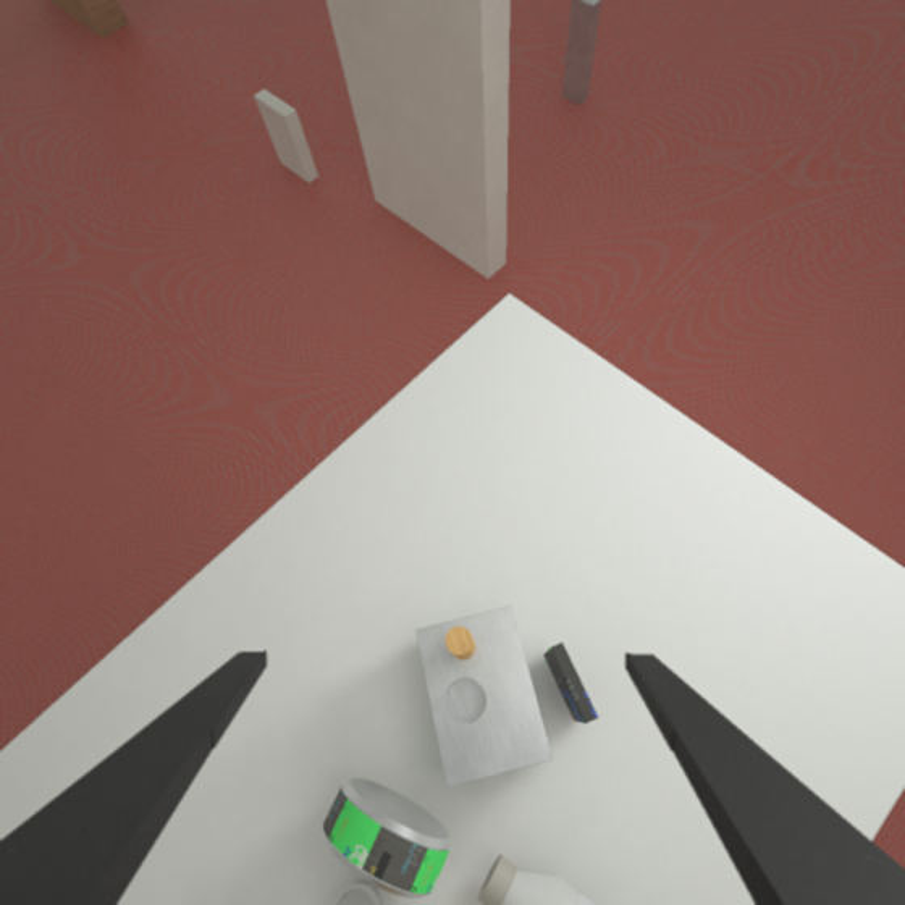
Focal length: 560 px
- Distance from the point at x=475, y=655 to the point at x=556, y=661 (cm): 5.8 centimetres
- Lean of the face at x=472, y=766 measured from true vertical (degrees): 90°
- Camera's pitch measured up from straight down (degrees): 25°
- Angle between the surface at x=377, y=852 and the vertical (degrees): 87°
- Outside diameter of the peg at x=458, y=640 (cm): 1.8 centimetres
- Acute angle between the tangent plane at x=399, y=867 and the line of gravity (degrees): 64°
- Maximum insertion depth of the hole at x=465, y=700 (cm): 0.9 centimetres
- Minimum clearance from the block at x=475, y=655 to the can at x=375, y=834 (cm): 2.8 centimetres
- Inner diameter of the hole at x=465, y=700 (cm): 3.0 centimetres
